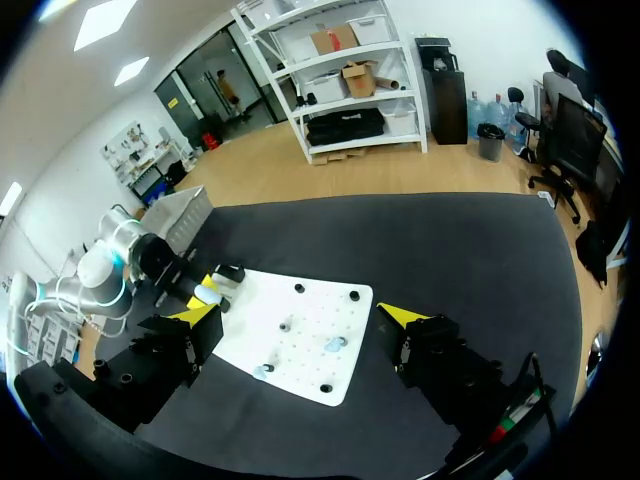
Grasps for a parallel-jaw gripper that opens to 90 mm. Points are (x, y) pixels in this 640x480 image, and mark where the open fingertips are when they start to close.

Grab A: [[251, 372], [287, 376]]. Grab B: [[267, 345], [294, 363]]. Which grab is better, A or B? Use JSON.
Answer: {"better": "A", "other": "misses"}

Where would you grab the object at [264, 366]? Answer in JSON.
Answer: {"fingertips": [[255, 365], [281, 384]]}

